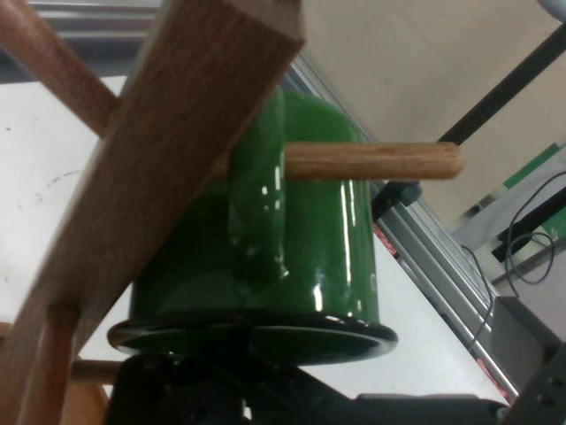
1. Distance from the round wooden peg at pixel (371, 160) to the green mug at pixel (309, 247)?
As the crow flies, the green mug at pixel (309, 247) to the round wooden peg at pixel (371, 160) is 1.2 in.
2. Of the round wooden peg at pixel (371, 160) and the spot at (239, 25), which lies nearer to the camera?
Between the spot at (239, 25) and the round wooden peg at pixel (371, 160), the nearer to the camera turns out to be the spot at (239, 25).
3. Range to the spot at (479, 53)?
Measured from the camera, the spot at (479, 53) is 29.3 in away.
